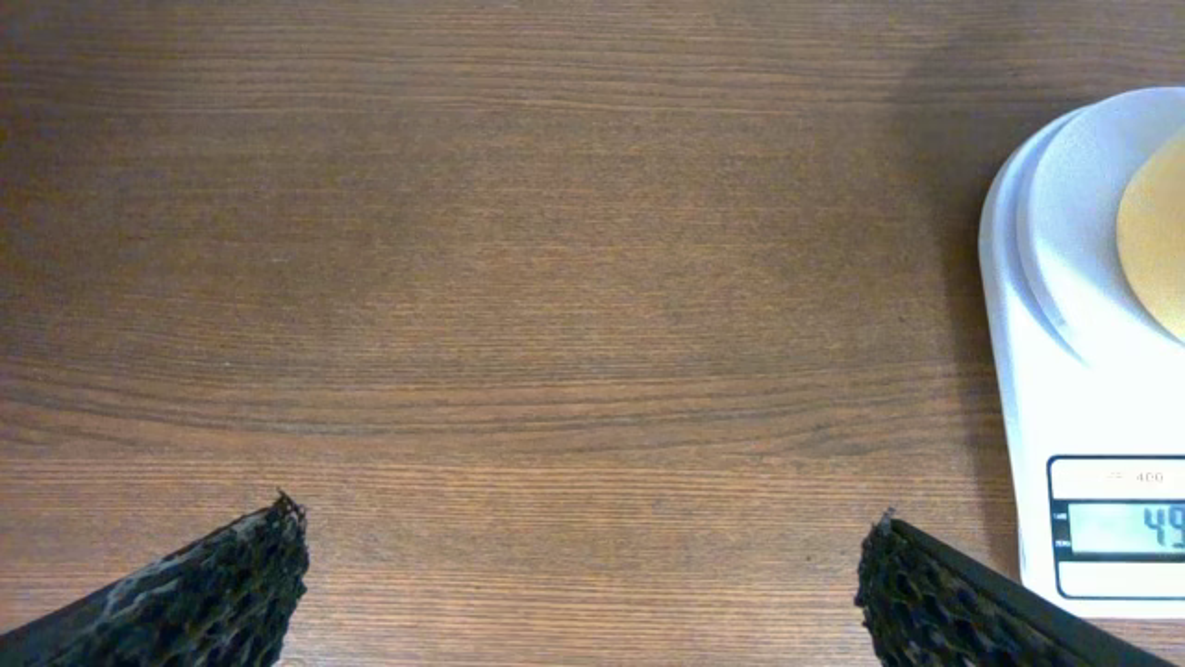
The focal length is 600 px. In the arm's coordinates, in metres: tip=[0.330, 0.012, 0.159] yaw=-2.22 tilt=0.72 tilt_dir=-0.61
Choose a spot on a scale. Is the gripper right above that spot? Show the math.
Scale: pixel (1087, 351)
Going straight down, the gripper lands at: (604, 516)
Error right in the picture ≈ 0.195 m
Error up in the picture ≈ 0.065 m
Picture right, in the arm's axes = (cos(yaw), sin(yaw)) = (cos(-2.22), sin(-2.22)) = (-0.605, -0.797)
Picture up, in the arm's axes = (-sin(yaw), cos(yaw)) = (0.797, -0.605)
Move = error right × picture right + error up × picture up = 0.195 × (-0.605, -0.797) + 0.065 × (0.797, -0.605) = (-0.066, -0.195) m
Target = tip + move = (0.330, 0.012) + (-0.066, -0.195) = (0.264, -0.183) m
Distance to move = √((-0.066)² + (-0.195)²) = 0.206 m
Lined up (within 0.02 m)? 0.206 ≥ 0.02, so no
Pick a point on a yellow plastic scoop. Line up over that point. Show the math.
Yellow plastic scoop: pixel (1150, 228)
Going straight down, the gripper lands at: (604, 516)
Error right in the picture ≈ 0.197 m
Error up in the picture ≈ 0.102 m
Picture right, in the arm's axes = (cos(yaw), sin(yaw)) = (cos(-2.22), sin(-2.22)) = (-0.605, -0.797)
Picture up, in the arm's axes = (-sin(yaw), cos(yaw)) = (0.797, -0.605)
Move = error right × picture right + error up × picture up = 0.197 × (-0.605, -0.797) + 0.102 × (0.797, -0.605) = (-0.038, -0.219) m
Target = tip + move = (0.330, 0.012) + (-0.038, -0.219) = (0.292, -0.207) m
Distance to move = √((-0.038)² + (-0.219)²) = 0.222 m
Already lined up (within 0.02 m)? 0.222 ≥ 0.02, so no
